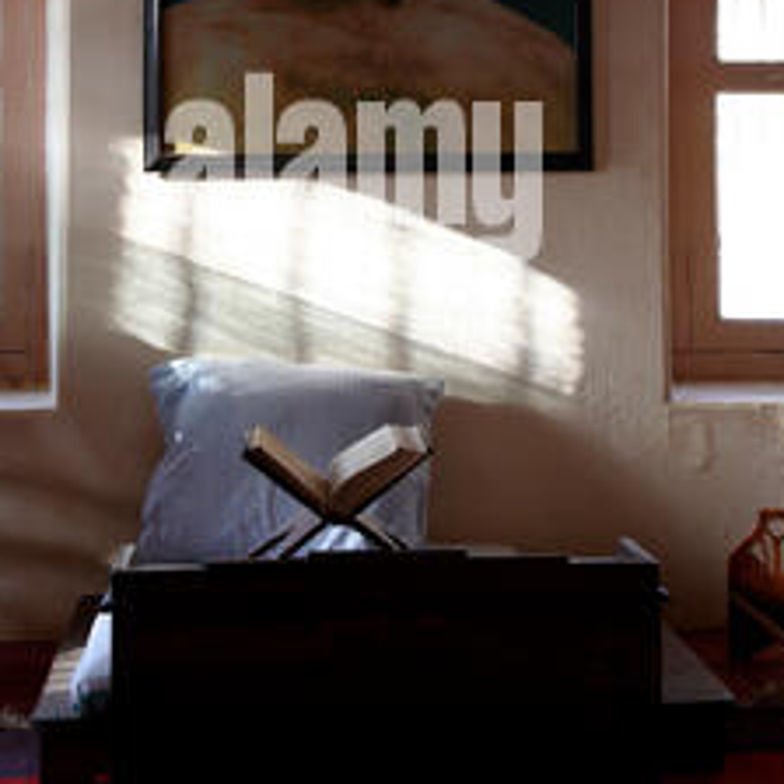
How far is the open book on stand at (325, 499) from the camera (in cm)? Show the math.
Endpoints: (242, 454), (431, 454)
Physical size ~ 34.3 cm
Size in the image = 431 - 242 = 189 px
Focal length ~ 1380 px
Distance = focal length * physical size / size in the image = 1380 * 34.3 / 189 = 250.4 cm
